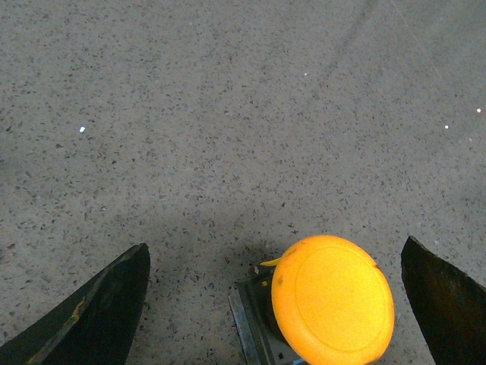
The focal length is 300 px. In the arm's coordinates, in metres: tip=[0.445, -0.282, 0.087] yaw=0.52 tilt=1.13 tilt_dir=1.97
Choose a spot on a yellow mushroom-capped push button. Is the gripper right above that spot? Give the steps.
Yellow mushroom-capped push button: at (334, 300)
Where the gripper would land: (232, 287)
Offset right in the picture ≈ 0.012 m
Offset up in the picture ≈ -0.022 m
Picture right, in the arm's axes = (cos(yaw), sin(yaw)) = (cos(0.52), sin(0.52)) = (0.868, 0.497)
Picture up, in the arm's axes = (-sin(yaw), cos(yaw)) = (-0.497, 0.868)
Move = offset right × picture right + offset up × picture up = 0.012 × (0.868, 0.497) + (-0.022) × (-0.497, 0.868) = (0.021, -0.013) m
New position = tip + move = (0.445, -0.282) + (0.021, -0.013) = (0.466, -0.295) m
Distance to move = √(0.021² + (-0.013)²) = 0.025 m
Lined up (within 0.02 m)? 0.025 ≥ 0.02, so no
